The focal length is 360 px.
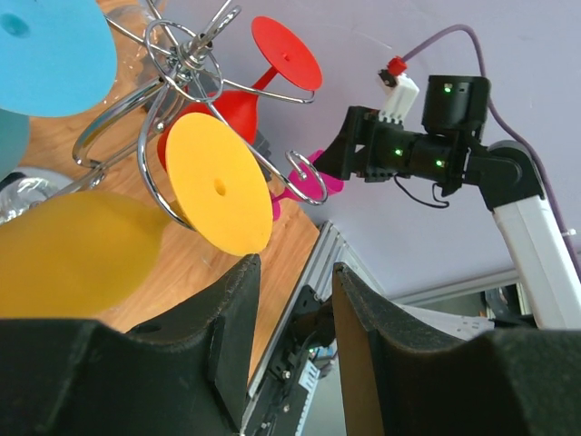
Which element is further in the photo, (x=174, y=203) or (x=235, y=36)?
(x=235, y=36)

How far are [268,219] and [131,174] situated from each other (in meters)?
0.40

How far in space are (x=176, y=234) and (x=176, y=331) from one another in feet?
1.66

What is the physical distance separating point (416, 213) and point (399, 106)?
14.39 inches

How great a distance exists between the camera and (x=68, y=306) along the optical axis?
0.19 m

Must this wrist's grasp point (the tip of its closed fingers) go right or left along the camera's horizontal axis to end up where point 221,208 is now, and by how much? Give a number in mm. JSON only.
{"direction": "left", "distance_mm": 35}

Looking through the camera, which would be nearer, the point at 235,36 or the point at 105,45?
the point at 105,45

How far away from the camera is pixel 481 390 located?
3.4 centimetres

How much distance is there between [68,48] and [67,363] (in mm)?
164

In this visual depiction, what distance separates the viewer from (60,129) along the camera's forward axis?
0.47m

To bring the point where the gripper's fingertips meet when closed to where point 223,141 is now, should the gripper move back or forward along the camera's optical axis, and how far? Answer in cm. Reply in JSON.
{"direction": "forward", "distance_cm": 4.3}

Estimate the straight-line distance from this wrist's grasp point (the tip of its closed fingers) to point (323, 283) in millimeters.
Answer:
644

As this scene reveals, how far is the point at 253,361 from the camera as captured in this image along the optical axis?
57.3 centimetres

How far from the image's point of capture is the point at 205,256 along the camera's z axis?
1.885 feet

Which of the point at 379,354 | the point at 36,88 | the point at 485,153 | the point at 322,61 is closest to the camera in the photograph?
the point at 379,354

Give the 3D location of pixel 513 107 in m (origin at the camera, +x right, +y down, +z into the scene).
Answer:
(0.374, -0.195, 0.603)

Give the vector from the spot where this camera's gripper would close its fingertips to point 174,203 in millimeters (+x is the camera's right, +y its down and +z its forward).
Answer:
(-52, -26, 5)

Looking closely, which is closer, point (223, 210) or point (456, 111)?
point (223, 210)

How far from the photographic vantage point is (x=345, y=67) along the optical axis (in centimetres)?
66.2

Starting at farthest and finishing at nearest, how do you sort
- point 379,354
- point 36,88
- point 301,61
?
1. point 301,61
2. point 36,88
3. point 379,354

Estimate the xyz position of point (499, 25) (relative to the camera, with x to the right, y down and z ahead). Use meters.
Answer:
(0.318, -0.305, 0.546)

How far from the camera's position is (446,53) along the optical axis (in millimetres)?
593

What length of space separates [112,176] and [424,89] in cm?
54.2

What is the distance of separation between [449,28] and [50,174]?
62.0 centimetres

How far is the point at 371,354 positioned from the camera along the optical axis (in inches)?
2.57

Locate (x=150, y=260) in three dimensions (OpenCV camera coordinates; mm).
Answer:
(-88, 24, 214)

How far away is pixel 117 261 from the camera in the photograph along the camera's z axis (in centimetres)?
19.5
